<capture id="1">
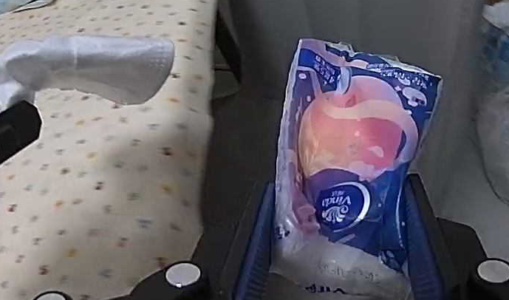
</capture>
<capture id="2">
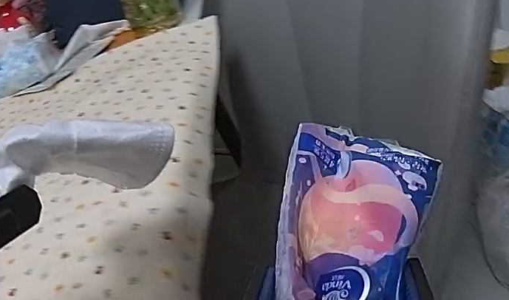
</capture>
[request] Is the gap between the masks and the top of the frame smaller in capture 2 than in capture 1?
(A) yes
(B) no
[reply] (B)
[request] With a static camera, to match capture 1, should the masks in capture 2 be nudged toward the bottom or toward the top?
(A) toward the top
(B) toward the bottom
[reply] (A)
